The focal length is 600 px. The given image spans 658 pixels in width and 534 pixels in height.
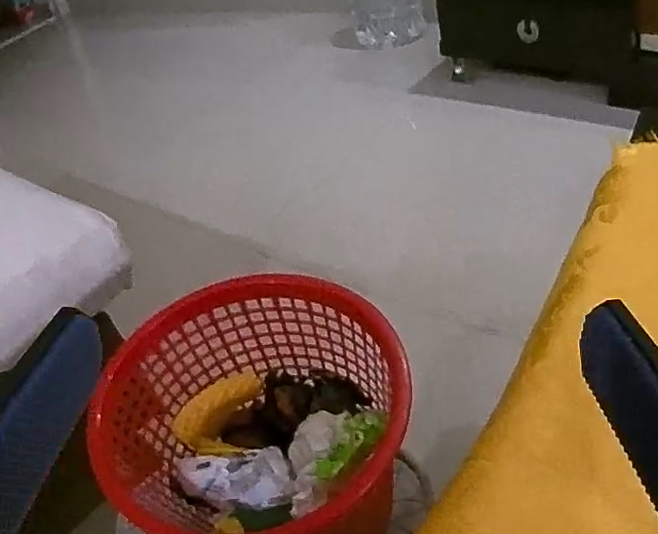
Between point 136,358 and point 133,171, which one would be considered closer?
point 136,358

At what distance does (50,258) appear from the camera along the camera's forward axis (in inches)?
19.56

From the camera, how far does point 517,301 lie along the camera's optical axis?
0.90 meters

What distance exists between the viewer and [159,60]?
6.847ft

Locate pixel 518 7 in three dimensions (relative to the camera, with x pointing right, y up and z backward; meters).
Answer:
(0.433, 0.576, -1.226)

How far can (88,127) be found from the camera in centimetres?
176.1

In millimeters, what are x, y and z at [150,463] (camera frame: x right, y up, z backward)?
(-125, -144, -402)

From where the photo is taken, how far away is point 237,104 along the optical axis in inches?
64.43

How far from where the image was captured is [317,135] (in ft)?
4.63

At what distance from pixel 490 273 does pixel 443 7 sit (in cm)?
73.5

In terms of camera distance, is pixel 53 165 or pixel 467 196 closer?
pixel 467 196

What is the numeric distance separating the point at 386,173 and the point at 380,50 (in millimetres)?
679

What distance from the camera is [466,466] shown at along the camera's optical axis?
31.5 cm

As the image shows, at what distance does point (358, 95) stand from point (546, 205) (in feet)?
2.21

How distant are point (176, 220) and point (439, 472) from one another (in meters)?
0.79

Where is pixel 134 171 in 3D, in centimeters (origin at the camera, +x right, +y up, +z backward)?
(-50.0, 23.3, -147.4)

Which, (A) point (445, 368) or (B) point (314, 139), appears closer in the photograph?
(A) point (445, 368)

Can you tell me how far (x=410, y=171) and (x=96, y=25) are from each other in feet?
7.50

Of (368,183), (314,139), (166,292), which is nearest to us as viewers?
(166,292)

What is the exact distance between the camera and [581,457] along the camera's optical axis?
0.29 metres

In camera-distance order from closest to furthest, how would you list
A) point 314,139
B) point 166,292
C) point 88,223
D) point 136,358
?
point 136,358
point 88,223
point 166,292
point 314,139

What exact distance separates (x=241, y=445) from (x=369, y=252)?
2.148 feet

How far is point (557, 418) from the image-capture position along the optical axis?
0.32 m
